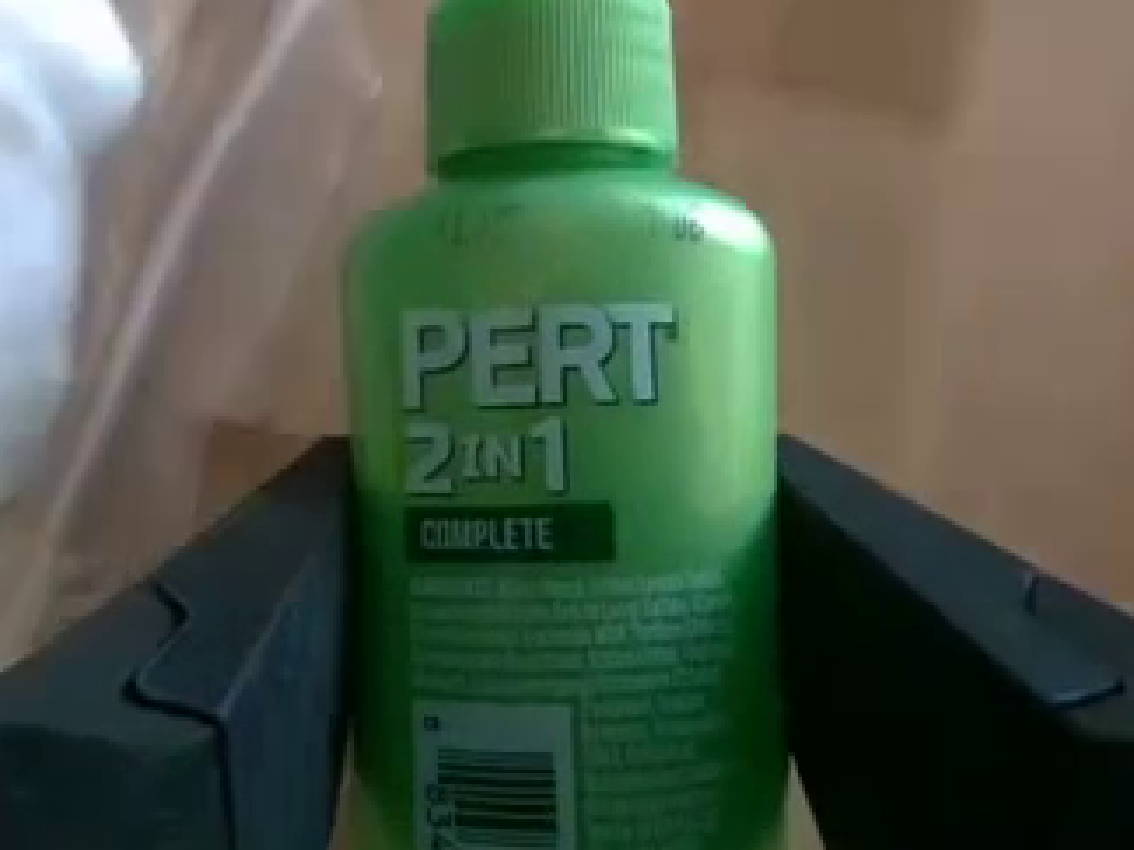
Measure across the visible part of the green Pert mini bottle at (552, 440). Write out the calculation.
Physical size ≈ 3.3 cm
Opposite edges: (355, 440), (775, 440)
Apparent size = 775 - 355 = 420 px
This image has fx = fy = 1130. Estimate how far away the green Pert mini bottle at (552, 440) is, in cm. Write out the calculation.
Distance = focal length * physical size / apparent size = 1130 * 3.3 / 420 = 8.9 cm
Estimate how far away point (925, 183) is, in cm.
12.8
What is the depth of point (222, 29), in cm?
12.2
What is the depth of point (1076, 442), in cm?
12.7
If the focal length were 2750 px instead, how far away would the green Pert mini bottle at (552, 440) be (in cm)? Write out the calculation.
Distance = focal length * physical size / apparent size = 2750 * 3.3 / 420 = 21.6 cm
